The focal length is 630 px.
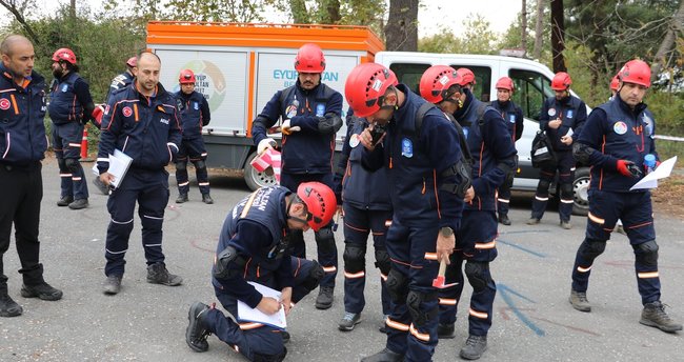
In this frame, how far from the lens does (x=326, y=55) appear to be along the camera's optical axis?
34.3 feet

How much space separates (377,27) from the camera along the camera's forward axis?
25609mm

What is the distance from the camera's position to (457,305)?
5031mm

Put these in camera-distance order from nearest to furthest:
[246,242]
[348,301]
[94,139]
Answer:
[246,242], [348,301], [94,139]

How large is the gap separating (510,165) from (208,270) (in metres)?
3.29

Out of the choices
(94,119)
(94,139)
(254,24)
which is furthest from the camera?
(94,139)

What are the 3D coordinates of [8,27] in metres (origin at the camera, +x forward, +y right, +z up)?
(21.05, -11.21, 5.16)

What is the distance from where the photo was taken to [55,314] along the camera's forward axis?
16.2 ft

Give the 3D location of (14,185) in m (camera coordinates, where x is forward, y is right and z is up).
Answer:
(4.86, -2.55, -0.04)

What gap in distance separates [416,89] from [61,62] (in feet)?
16.9

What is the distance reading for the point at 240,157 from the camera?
36.3 feet

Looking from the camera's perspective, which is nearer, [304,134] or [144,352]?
[144,352]

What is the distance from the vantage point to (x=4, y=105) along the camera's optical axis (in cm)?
475

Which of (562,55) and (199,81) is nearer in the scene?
(199,81)

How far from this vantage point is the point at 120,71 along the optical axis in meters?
18.1

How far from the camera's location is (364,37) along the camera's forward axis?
10406 millimetres

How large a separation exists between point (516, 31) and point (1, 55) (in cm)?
3634

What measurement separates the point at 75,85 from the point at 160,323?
4949 mm

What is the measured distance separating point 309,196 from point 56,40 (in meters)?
17.9

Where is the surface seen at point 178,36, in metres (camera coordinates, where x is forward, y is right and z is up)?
(11.08, -2.90, 2.56)

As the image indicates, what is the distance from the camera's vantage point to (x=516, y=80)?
9.88 meters

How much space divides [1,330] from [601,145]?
16.4ft

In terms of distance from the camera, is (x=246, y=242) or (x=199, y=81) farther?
(x=199, y=81)
